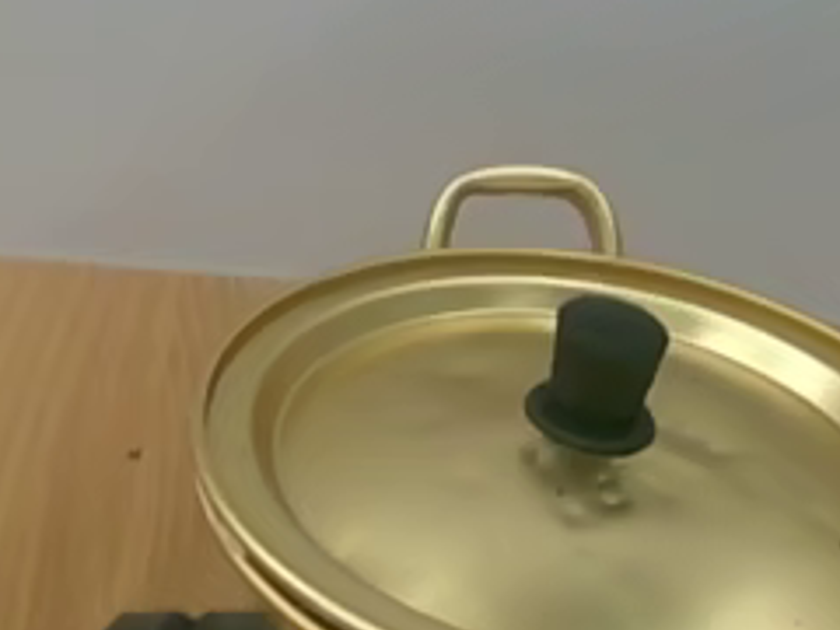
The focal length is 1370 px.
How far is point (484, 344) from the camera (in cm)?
32.8
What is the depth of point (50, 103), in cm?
46.7
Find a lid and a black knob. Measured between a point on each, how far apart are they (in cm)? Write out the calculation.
Lid: pixel (540, 474), depth ≈ 27.2 cm
Black knob: pixel (610, 348), depth ≈ 27.2 cm
Difference across the image ≈ 2.9 cm
Depth difference = 27.2 − 27.2 = 0.0 cm
Distance = √(difference across the image² + depth difference²) = √(2.9² + 0.0²) = 2.9 cm
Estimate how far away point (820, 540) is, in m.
0.27
